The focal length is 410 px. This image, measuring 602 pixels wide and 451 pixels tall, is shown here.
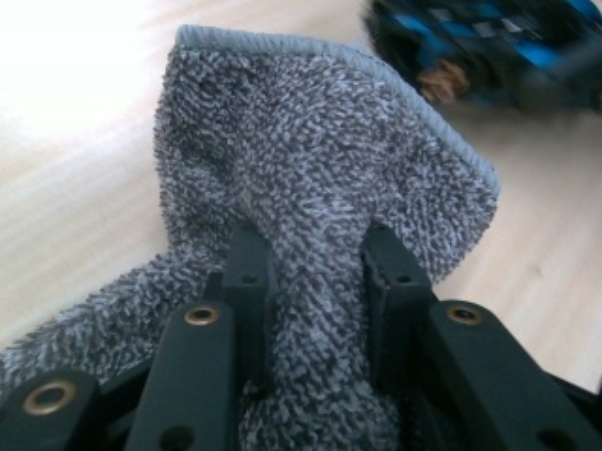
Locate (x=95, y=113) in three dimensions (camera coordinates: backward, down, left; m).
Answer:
(-0.175, -0.050, 0.092)

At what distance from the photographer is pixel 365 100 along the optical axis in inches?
3.87

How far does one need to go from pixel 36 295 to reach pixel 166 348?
3.83 inches

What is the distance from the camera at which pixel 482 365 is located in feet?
0.19

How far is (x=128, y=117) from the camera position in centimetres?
17.8

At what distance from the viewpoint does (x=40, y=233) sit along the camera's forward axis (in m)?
0.14

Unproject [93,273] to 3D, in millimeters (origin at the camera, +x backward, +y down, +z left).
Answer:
(-138, 17, 73)

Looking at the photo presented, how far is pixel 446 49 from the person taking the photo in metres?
0.18

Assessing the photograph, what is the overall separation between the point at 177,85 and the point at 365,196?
0.179 feet

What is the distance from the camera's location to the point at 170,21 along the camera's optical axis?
218 millimetres

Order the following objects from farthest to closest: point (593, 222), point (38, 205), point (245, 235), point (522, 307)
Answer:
point (593, 222) → point (522, 307) → point (38, 205) → point (245, 235)

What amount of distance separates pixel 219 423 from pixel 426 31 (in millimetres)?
182

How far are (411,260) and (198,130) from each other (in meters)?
0.06

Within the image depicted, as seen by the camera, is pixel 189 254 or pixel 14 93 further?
pixel 14 93

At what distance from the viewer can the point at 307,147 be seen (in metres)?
0.09

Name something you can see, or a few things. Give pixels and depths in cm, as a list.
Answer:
- car (512, 47): 17.4 cm
- grey terry cloth (315, 149): 9.2 cm

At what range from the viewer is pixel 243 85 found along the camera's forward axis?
0.10 meters

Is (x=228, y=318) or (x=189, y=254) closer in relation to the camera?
(x=228, y=318)
